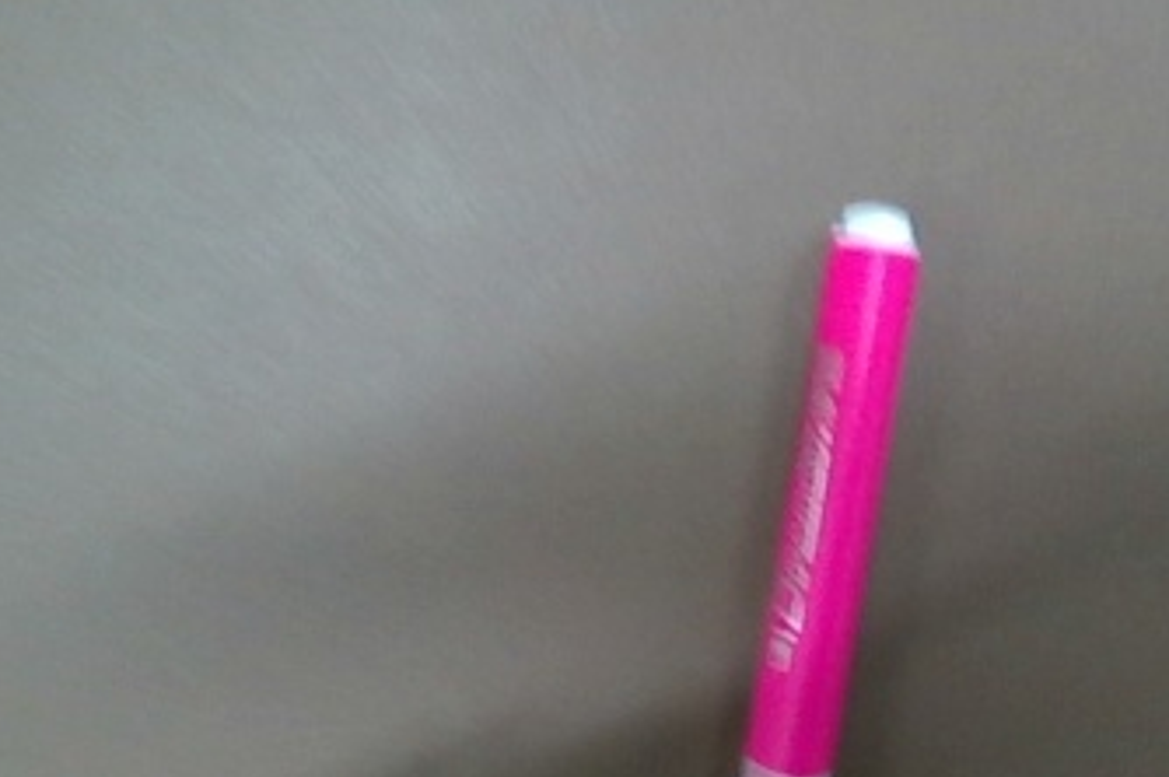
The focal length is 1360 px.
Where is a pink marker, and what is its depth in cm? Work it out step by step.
Location: (873, 271)
Opposite edges: (775, 580), (861, 595)
Apparent span = √((861 − 775)² + (595 − 580)²) = 87 px
Actual span ≈ 1.5 cm
Depth = focal length × actual span ÷ apparent span = 1360 × 1.5 ÷ 87 = 23.4 cm
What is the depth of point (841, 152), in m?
0.237
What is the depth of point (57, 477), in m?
0.223
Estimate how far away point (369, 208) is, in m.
0.226
